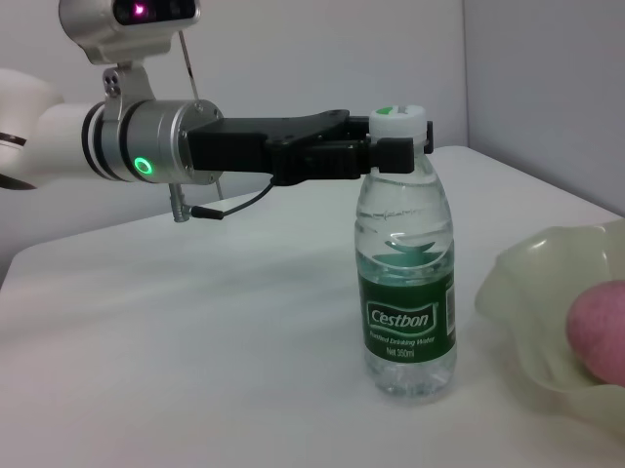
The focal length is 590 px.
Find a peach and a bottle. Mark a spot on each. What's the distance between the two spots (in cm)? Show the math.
Peach: pixel (601, 327), depth ≈ 34.2 cm
Bottle: pixel (409, 293), depth ≈ 35.5 cm
Offset across the image ≈ 10.9 cm
Depth offset = 35.5 − 34.2 = 1.3 cm
Total distance = √(offset across the image² + depth offset²) = √(10.9² + 1.3²) = 11.0 cm
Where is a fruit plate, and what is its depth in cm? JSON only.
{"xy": [527, 293], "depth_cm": 41.3}
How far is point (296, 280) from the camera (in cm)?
54.7
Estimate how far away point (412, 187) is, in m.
0.342
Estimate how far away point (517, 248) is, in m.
0.426
